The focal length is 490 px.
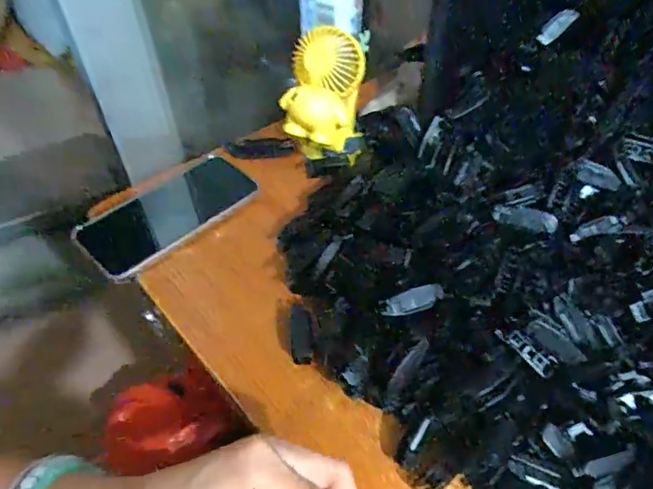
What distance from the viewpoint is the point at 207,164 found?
526mm

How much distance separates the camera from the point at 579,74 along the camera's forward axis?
1.544 ft

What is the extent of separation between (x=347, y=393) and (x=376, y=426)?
0.107ft

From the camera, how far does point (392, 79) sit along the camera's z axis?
64.3cm

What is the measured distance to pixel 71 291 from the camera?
125.4 centimetres

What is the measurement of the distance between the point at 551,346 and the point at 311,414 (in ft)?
0.610

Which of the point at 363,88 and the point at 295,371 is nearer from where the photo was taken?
the point at 295,371

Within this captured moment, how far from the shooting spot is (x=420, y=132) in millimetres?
508

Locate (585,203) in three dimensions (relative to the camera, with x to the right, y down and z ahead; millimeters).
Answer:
(234, -37, 426)

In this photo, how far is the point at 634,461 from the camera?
0.959 feet

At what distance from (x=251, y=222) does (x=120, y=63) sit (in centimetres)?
25.2

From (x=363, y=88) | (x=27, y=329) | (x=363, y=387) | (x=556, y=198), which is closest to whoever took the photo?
(x=363, y=387)

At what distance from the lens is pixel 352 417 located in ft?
1.212

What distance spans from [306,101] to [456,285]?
0.243 metres

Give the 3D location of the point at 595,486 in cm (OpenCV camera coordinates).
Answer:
(16.2, 14.7, 28.5)

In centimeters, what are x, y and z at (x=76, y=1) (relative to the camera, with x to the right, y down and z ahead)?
(-24.3, -23.8, 50.1)

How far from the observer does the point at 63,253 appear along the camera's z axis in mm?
1262

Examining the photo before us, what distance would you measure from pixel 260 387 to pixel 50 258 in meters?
1.050

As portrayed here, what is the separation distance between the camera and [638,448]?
297 millimetres

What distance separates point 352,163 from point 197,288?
21.2 centimetres

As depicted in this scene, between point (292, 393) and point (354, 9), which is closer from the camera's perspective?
point (292, 393)

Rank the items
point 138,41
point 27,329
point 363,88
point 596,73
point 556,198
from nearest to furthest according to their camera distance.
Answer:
point 556,198 < point 596,73 < point 138,41 < point 363,88 < point 27,329

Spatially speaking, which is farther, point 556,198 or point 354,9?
point 354,9
